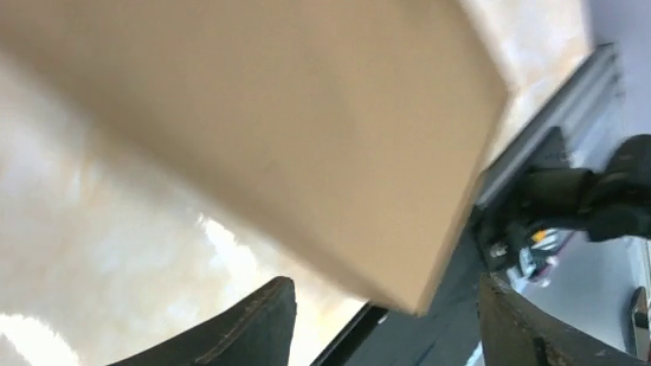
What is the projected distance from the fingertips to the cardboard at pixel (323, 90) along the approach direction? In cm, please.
11.7 centimetres
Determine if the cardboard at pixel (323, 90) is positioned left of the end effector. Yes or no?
yes
